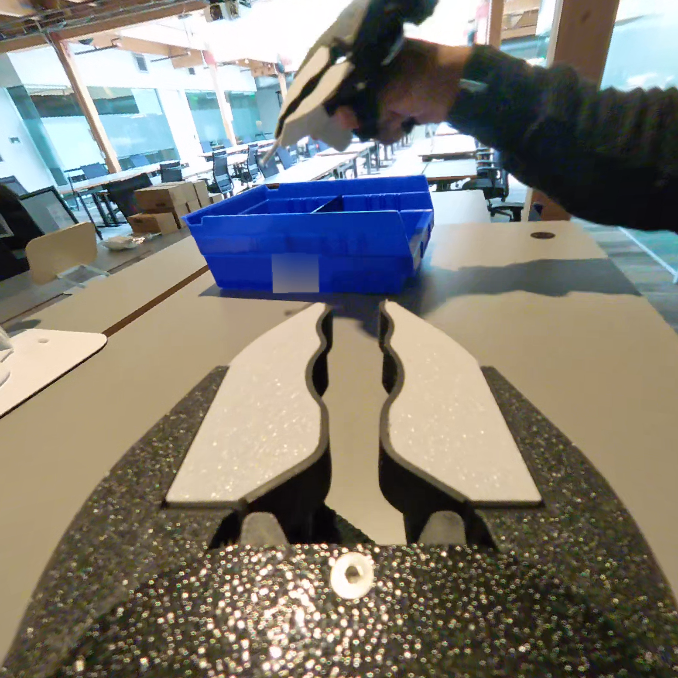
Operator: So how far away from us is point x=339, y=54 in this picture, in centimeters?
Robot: 32.9 cm
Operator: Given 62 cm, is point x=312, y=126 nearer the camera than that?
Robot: Yes
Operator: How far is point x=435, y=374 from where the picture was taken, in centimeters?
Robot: 9.3 cm
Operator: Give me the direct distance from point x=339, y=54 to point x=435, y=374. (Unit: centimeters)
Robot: 36.3 cm
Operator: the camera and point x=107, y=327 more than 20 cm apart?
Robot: Yes
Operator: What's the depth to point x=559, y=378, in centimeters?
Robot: 27.1 cm
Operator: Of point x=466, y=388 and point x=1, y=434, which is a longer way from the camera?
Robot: Point x=1, y=434
